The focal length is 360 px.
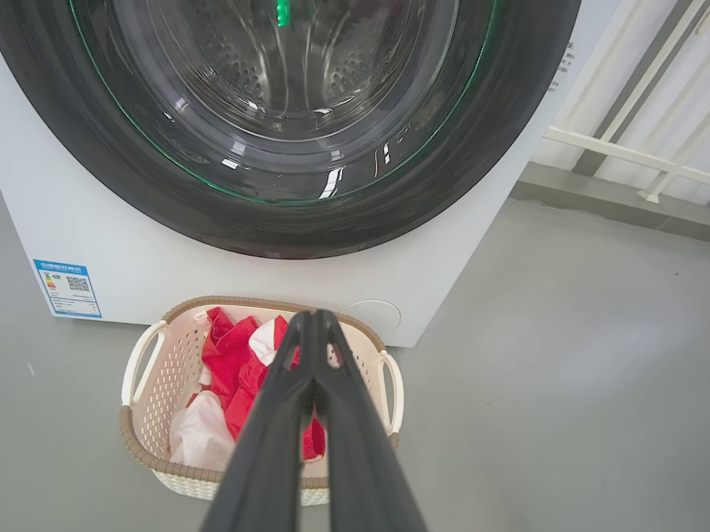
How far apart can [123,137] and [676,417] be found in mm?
1194

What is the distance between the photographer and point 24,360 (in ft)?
1.464

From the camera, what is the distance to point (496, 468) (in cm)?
57.7

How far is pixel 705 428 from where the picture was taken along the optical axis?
32.84 inches

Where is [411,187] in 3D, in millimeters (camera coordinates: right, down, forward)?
(65, -90, 425)

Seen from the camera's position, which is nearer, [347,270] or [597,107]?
[347,270]

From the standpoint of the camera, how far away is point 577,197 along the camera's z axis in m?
1.444

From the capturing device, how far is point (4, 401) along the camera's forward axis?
403mm

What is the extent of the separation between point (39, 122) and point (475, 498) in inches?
28.64

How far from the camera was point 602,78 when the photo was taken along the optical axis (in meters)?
1.283

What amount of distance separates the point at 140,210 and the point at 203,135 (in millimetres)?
109

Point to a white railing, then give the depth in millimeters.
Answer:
(666,171), 1460 millimeters

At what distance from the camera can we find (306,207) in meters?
0.431

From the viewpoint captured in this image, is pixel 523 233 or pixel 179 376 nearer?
pixel 179 376

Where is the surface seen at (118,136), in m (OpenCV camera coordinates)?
(-0.237, -0.131, 0.344)

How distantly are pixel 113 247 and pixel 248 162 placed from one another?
212 mm

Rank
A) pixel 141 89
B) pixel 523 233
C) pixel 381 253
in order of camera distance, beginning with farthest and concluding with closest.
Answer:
pixel 523 233
pixel 381 253
pixel 141 89

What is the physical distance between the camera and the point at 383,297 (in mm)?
558
